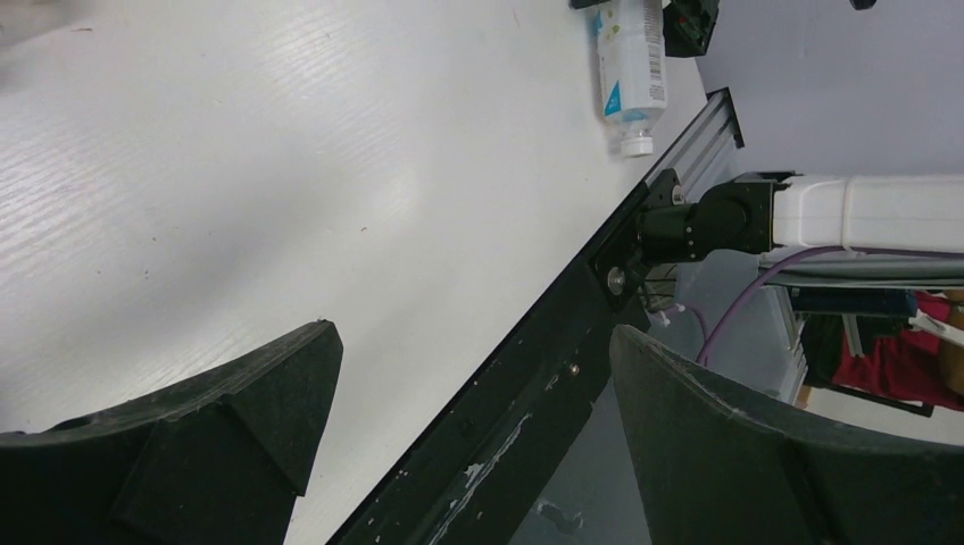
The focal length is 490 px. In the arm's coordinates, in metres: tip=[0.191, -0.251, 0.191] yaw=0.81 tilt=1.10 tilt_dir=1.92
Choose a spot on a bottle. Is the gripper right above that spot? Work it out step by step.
Bottle: pixel (631, 45)
Going straight down, the gripper lands at: (273, 313)
Error right in the picture ≈ 0.310 m
Error up in the picture ≈ 0.254 m
Picture right, in the arm's axes = (cos(yaw), sin(yaw)) = (cos(0.81), sin(0.81)) = (0.689, 0.724)
Picture up, in the arm's axes = (-sin(yaw), cos(yaw)) = (-0.724, 0.689)
Move = error right × picture right + error up × picture up = 0.310 × (0.689, 0.724) + 0.254 × (-0.724, 0.689) = (0.030, 0.399) m
Goal = tip + move = (0.191, -0.251) + (0.030, 0.399) = (0.221, 0.148) m
Length of the move = √(0.030² + 0.399²) = 0.400 m
Lined up (within 0.02 m)? 0.400 ≥ 0.02, so no
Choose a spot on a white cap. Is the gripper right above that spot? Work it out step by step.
White cap: pixel (637, 147)
Going straight down, the gripper lands at: (273, 313)
Error right in the picture ≈ 0.357 m
Error up in the picture ≈ 0.170 m
Picture right, in the arm's axes = (cos(yaw), sin(yaw)) = (cos(0.81), sin(0.81)) = (0.689, 0.724)
Picture up, in the arm's axes = (-sin(yaw), cos(yaw)) = (-0.724, 0.689)
Move = error right × picture right + error up × picture up = 0.357 × (0.689, 0.724) + 0.170 × (-0.724, 0.689) = (0.123, 0.376) m
Goal = tip + move = (0.191, -0.251) + (0.123, 0.376) = (0.314, 0.125) m
Length of the move = √(0.123² + 0.376²) = 0.396 m
Lined up (within 0.02 m)? 0.396 ≥ 0.02, so no
